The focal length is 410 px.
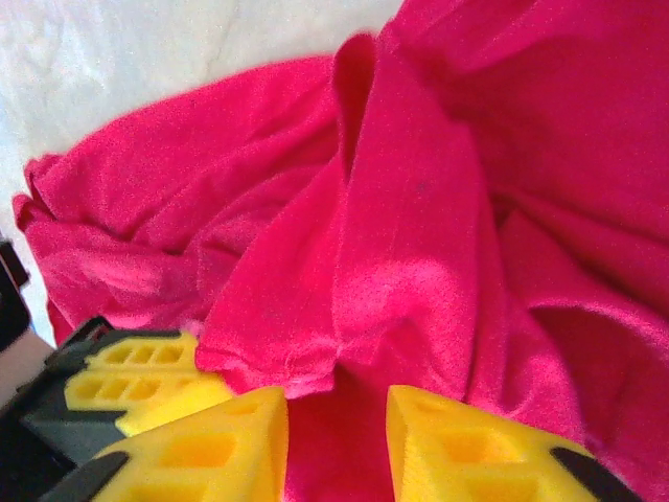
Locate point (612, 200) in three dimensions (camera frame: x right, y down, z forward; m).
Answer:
(0.089, -0.017, 0.129)

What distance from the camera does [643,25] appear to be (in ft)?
0.38

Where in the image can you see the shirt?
(418, 209)

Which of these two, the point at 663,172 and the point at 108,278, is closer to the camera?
the point at 663,172

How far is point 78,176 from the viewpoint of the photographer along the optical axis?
338 millimetres

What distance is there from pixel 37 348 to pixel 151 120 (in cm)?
15.4

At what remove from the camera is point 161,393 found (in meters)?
0.15

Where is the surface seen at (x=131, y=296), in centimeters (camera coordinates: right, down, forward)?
(-15.5, 3.4, 32.0)

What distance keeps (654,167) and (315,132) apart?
0.410 ft

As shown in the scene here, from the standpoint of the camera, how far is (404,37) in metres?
0.15

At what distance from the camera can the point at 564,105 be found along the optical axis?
0.13 metres

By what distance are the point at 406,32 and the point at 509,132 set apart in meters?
0.05

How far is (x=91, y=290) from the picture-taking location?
1.234ft

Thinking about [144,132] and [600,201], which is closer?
[600,201]

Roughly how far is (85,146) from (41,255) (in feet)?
0.40

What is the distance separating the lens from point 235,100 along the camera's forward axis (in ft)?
0.71

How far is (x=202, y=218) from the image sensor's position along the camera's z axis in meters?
0.26

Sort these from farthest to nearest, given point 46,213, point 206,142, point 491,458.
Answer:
point 46,213 → point 206,142 → point 491,458
